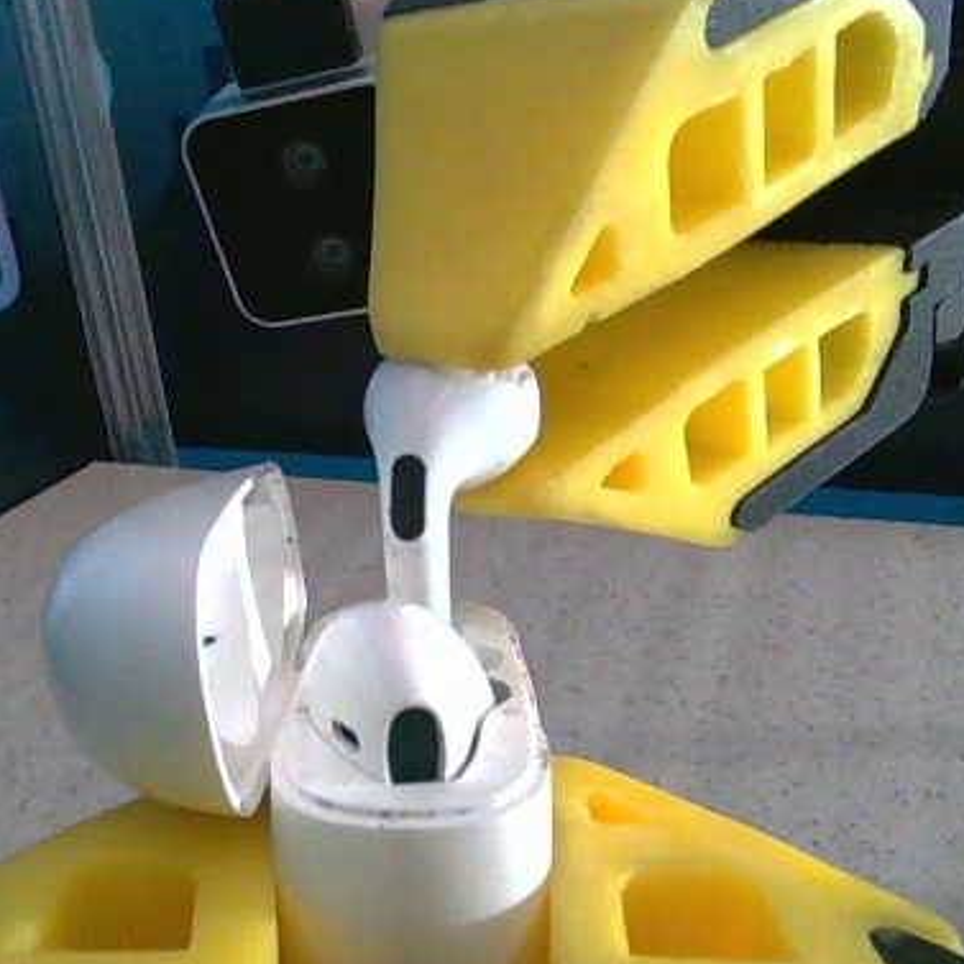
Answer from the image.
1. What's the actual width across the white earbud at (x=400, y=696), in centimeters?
1.3 cm
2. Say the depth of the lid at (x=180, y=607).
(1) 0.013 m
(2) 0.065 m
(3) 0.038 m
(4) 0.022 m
2
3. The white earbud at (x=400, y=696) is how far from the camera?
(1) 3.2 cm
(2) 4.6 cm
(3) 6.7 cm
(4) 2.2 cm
3
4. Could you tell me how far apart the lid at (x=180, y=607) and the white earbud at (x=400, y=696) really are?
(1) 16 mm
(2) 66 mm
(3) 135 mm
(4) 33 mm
1
